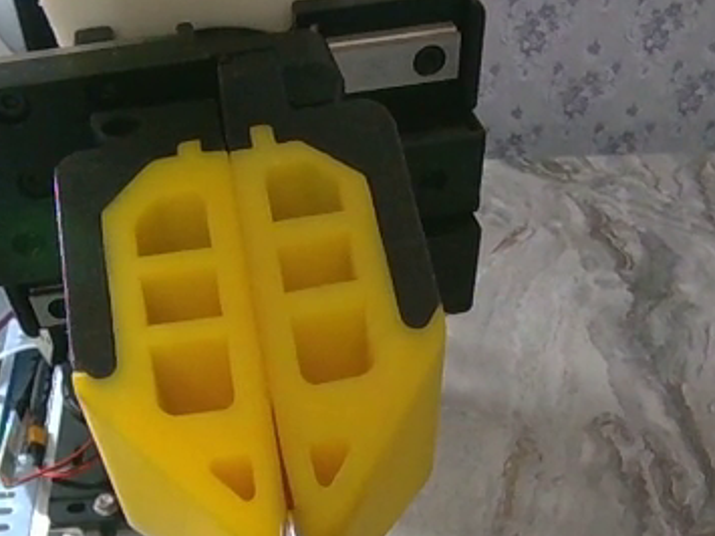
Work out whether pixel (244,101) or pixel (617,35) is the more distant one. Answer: Pixel (617,35)
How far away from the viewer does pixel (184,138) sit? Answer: Approx. 12.3 centimeters
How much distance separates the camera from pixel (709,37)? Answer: Approx. 76.4 centimeters
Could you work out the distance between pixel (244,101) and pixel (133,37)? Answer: Approx. 3.5 centimeters
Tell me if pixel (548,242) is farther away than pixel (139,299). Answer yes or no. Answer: Yes
